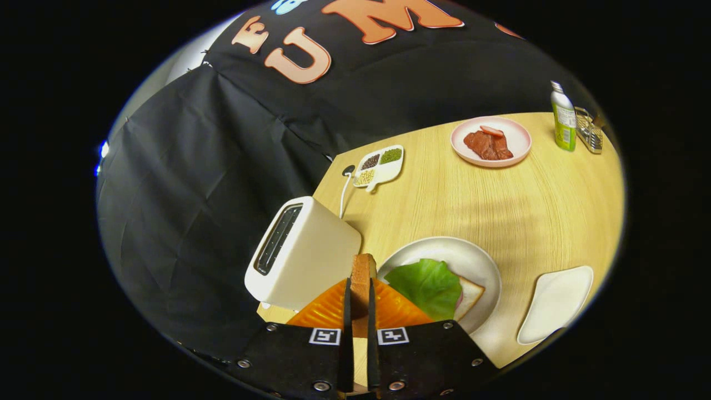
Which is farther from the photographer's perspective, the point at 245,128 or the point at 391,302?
the point at 245,128

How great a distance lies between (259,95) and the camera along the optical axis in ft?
2.266

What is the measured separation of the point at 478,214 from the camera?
0.872ft

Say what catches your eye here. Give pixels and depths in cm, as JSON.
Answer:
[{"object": "bread slice", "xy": [362, 278], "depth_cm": 13.0}, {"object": "greens", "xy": [427, 284], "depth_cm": 22.0}]

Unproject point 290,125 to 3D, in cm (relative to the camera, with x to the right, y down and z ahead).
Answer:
(-39.3, -52.0, 87.0)

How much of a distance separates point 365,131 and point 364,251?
680 millimetres

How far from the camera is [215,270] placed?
60.8 cm

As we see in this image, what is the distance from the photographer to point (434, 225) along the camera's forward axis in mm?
312

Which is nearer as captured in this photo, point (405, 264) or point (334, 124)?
point (405, 264)

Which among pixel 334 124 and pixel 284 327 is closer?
pixel 284 327

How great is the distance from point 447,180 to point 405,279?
243 mm

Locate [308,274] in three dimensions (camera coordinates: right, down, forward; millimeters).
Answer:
(-80, 118, 253)

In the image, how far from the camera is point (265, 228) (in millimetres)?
839

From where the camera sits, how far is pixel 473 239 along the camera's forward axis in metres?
0.249

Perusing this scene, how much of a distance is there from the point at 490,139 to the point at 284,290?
1.614 ft

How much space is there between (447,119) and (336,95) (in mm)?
468

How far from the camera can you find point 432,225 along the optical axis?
12.28 inches

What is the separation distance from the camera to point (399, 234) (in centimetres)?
34.5
